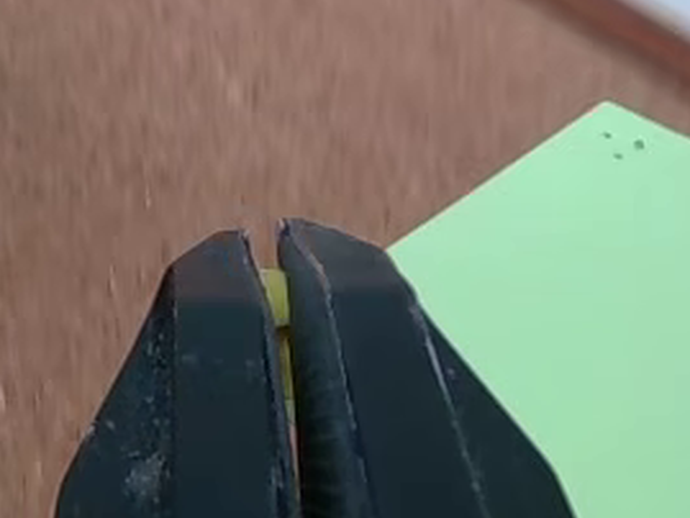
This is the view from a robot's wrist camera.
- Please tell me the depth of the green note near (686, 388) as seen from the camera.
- 0.139 m.
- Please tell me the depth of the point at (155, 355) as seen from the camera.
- 0.077 m.
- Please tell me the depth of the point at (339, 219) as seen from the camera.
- 0.173 m.
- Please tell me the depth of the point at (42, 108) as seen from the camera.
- 0.176 m.
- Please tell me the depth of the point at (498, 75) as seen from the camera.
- 0.210 m.
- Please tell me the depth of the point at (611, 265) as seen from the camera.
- 0.153 m.
